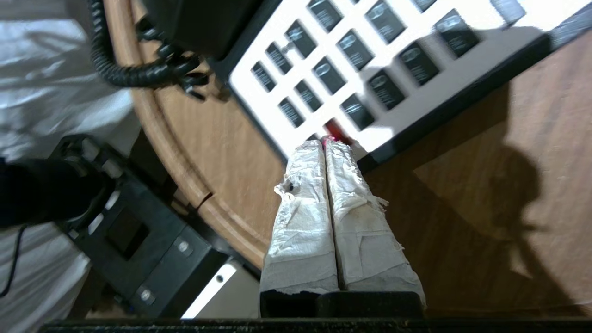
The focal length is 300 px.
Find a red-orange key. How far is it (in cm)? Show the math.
Location: (333, 131)
Edge pixels: (327, 122), (347, 144)
Apparent span = sqrt((347 - 327)**2 + (144 - 122)**2) = 30 px
Actual span ~ 1.4 cm
Depth = focal length * actual span / apparent span = 300 * 1.4 / 30 = 14.0 cm
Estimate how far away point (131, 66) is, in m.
0.198
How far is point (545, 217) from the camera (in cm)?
14.3
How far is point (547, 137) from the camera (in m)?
0.135
